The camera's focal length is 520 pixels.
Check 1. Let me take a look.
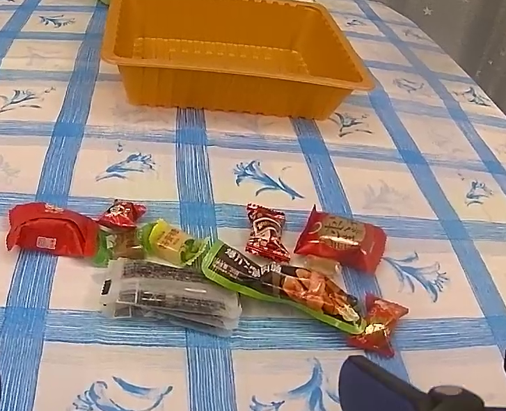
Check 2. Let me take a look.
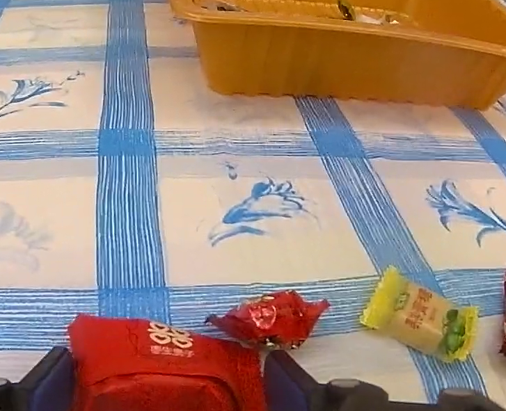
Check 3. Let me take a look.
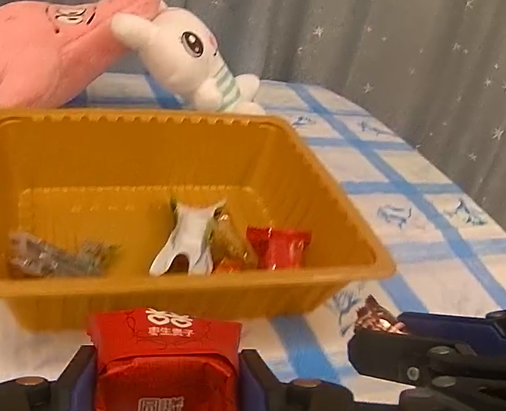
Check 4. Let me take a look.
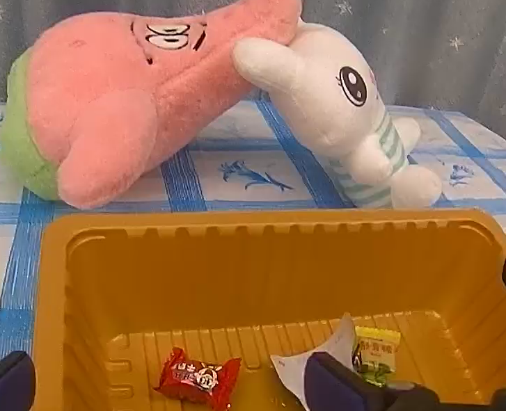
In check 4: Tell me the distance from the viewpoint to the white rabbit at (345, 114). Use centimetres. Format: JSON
{"estimate_cm": 34}

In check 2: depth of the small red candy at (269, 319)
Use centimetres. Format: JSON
{"estimate_cm": 16}

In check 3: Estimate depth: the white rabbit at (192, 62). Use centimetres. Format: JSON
{"estimate_cm": 51}

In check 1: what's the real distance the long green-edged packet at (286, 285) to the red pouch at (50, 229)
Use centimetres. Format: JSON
{"estimate_cm": 16}

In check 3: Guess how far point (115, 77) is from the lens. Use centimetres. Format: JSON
{"estimate_cm": 69}

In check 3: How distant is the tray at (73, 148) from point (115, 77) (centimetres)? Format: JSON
{"estimate_cm": 31}

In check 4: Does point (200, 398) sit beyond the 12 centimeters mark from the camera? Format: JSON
{"estimate": true}

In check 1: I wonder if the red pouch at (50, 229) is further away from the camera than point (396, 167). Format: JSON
{"estimate": false}

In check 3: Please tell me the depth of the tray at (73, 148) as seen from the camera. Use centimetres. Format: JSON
{"estimate_cm": 41}

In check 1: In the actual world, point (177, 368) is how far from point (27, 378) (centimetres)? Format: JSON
{"estimate_cm": 9}

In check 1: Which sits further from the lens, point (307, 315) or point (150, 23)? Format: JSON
{"estimate": "point (150, 23)"}

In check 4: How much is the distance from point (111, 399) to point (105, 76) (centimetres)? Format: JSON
{"estimate_cm": 20}

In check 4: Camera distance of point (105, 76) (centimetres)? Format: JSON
{"estimate_cm": 32}

